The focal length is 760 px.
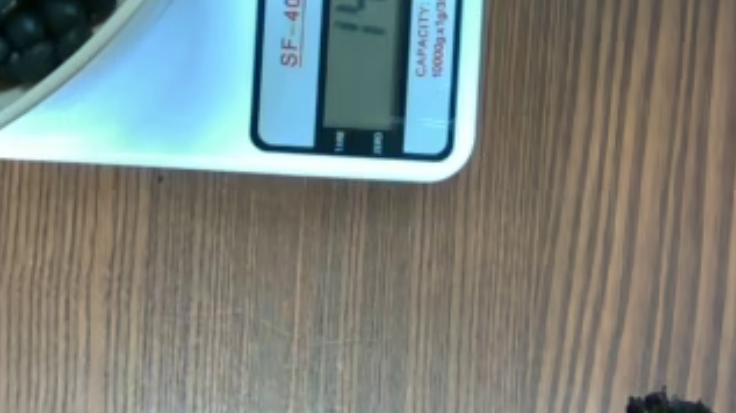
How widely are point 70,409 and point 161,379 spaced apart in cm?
2.8

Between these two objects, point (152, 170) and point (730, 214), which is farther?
point (730, 214)

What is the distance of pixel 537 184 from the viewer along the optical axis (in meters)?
0.228

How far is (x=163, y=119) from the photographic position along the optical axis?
191 millimetres

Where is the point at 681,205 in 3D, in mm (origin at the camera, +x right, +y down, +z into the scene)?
(93, -1, 233)

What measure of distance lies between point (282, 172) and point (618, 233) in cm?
10.4

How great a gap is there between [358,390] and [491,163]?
0.255ft

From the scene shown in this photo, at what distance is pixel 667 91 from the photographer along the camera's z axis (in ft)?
0.754

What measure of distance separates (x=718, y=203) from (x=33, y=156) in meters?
0.197

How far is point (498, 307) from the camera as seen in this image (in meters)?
0.230

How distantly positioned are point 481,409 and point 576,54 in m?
0.109

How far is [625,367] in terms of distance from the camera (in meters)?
0.236

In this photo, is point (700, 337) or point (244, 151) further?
point (700, 337)

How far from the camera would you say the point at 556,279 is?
0.757ft

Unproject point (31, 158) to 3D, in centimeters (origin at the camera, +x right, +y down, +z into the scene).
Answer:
(-8.8, -1.2, 18.9)

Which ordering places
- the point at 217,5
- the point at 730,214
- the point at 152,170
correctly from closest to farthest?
1. the point at 217,5
2. the point at 152,170
3. the point at 730,214

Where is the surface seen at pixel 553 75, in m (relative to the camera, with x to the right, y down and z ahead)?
(0.054, -0.039, 0.225)

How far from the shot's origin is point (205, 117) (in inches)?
7.60

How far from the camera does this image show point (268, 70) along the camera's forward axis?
0.195 m

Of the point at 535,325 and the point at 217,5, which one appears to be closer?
the point at 217,5

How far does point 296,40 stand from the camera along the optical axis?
19.6cm

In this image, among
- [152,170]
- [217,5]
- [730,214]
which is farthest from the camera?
[730,214]

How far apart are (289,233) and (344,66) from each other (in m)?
0.052
